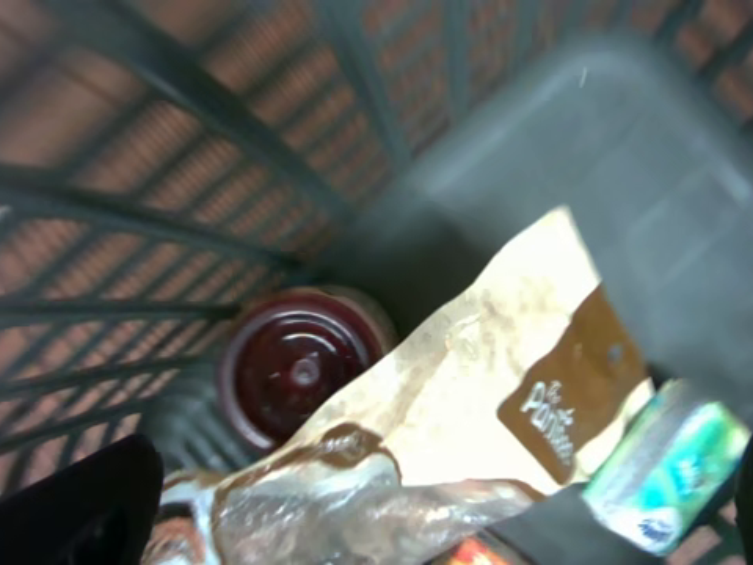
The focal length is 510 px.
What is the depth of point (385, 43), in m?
0.148
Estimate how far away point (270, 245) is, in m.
0.211
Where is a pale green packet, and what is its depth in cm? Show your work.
Pixel: (656, 481)
Endpoints: (618, 533), (716, 403)
Size in the image = sqrt((716 - 618)^2 + (533 - 403)^2) = 163 px
Actual size: about 7.6 cm
Depth = focal length * actual size / size in the image = 510 * 7.6 / 163 = 23.8 cm
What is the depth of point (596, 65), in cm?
26.7
